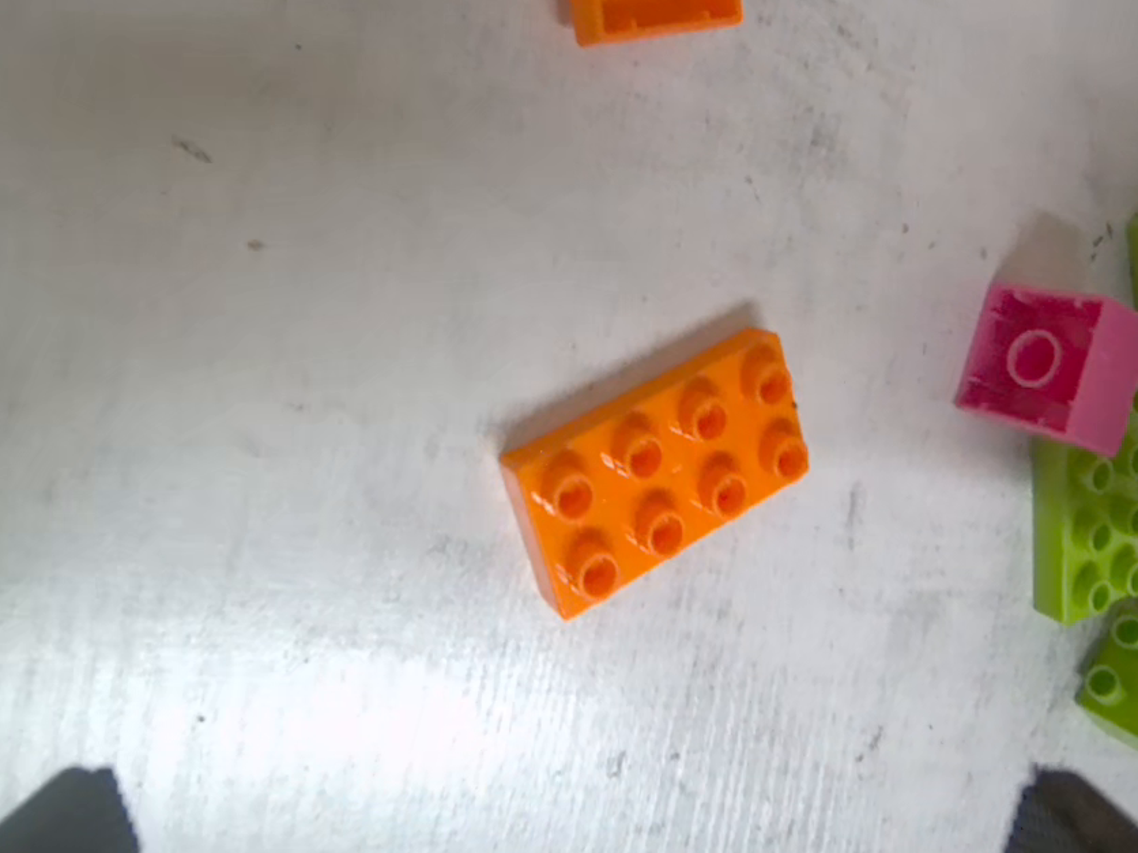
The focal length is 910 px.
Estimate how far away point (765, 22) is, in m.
0.192
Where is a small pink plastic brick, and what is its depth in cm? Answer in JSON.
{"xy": [1059, 347], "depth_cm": 21.2}
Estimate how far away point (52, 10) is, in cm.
13.6
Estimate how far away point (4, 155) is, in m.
0.135
